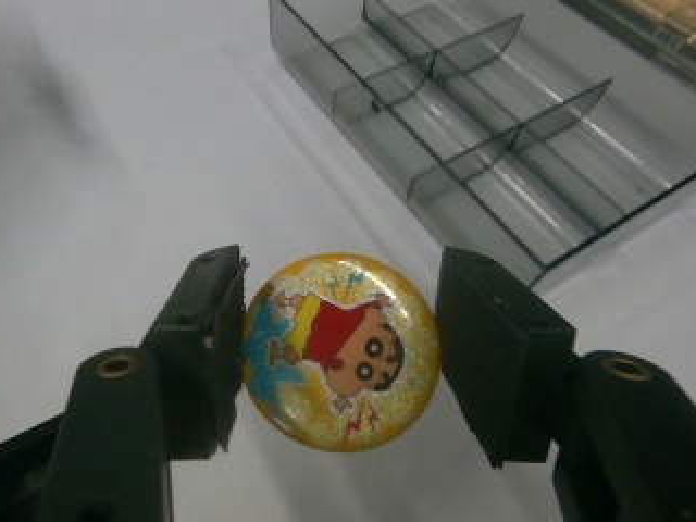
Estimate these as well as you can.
Tell me how wide the round cartoon badge at (x=342, y=355) is. (in millimeters) Just the number.
Answer:
35
What's the camera depth reading for the round cartoon badge at (x=342, y=355) in millimeters? Just the number.
Answer:
84
